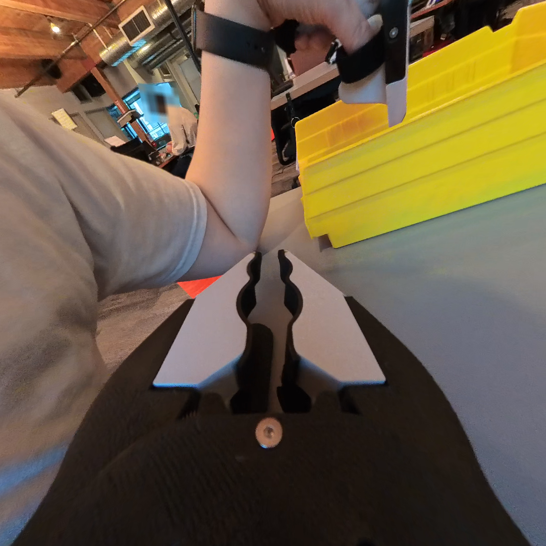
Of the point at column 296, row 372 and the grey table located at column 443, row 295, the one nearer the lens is the point at column 296, row 372.
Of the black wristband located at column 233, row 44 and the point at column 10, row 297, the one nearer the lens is the point at column 10, row 297.
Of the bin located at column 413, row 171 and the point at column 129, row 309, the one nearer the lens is the bin located at column 413, row 171.
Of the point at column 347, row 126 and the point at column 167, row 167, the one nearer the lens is the point at column 347, row 126.
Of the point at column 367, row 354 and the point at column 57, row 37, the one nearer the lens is the point at column 367, row 354.
